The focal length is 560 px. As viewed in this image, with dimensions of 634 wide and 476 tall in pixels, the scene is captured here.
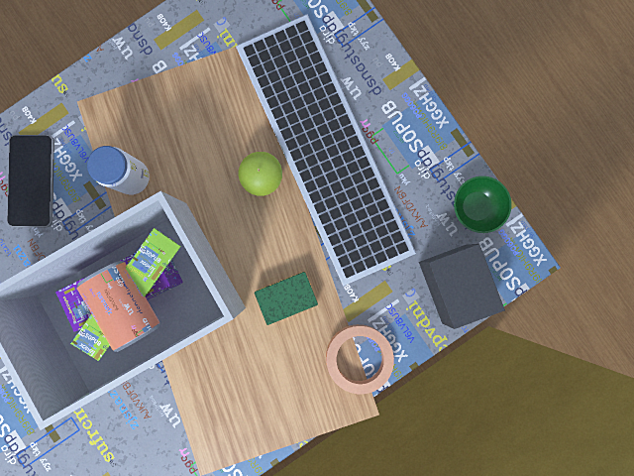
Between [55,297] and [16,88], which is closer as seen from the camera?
[55,297]

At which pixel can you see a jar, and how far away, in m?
[118, 170], 0.797 m

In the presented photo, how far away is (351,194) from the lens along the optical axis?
3.006ft

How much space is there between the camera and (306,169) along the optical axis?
91.9 centimetres

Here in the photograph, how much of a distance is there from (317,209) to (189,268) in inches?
9.12

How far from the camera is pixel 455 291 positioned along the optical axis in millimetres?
856

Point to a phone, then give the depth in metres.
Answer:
[31, 180], 0.913 metres

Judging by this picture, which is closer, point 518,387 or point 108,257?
point 108,257

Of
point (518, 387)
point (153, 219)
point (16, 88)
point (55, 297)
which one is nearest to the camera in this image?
point (153, 219)

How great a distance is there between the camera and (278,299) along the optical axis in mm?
892

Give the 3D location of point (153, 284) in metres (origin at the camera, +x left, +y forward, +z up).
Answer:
(0.234, 0.790, -0.066)

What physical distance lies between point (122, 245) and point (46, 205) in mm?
145

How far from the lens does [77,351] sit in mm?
908

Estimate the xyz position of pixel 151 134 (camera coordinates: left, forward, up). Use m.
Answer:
(0.278, 0.928, 0.173)

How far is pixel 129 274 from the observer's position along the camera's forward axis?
78.1 cm

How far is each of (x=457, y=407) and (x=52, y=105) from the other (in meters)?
1.066

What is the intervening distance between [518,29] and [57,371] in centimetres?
161.7

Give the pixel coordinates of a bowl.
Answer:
(482, 204)

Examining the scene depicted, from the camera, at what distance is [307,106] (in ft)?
3.018

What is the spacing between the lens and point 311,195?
3.000 feet
